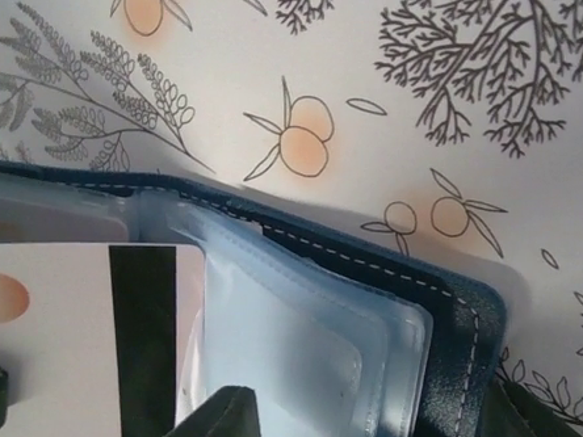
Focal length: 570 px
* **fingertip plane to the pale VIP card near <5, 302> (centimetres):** 2.0
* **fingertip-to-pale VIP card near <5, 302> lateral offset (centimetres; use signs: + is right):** -7.5
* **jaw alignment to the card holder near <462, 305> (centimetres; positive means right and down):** +1.4, -1.9
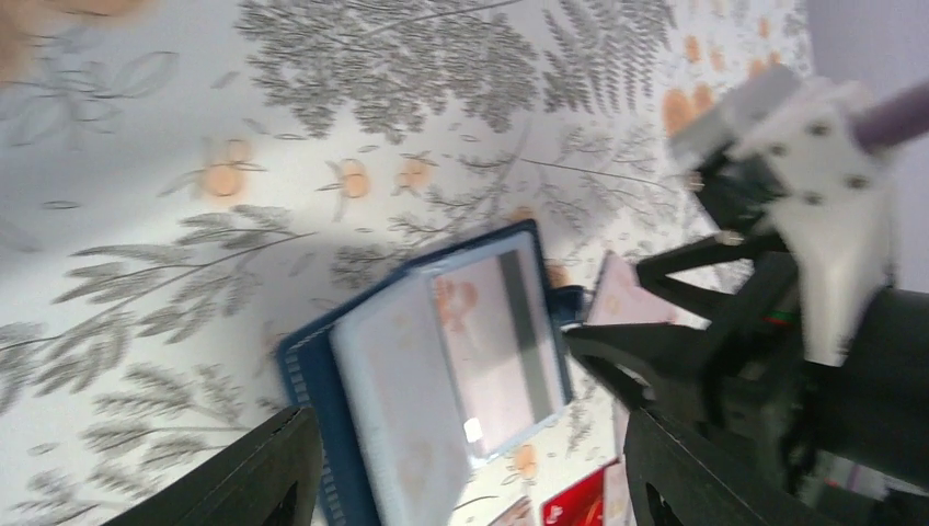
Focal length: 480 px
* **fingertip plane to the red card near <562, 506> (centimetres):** 11.0
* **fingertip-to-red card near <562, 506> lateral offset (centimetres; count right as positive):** +5.0
